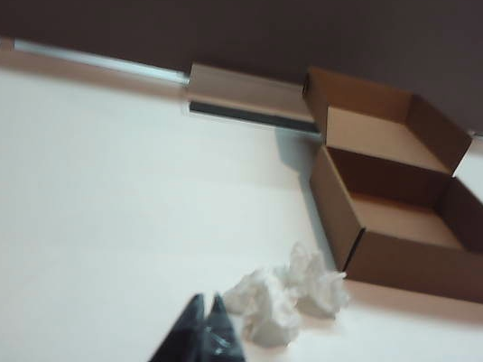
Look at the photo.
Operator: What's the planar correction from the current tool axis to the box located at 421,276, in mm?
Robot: 185 millimetres right, 243 millimetres down
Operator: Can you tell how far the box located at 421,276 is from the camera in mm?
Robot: 424 millimetres
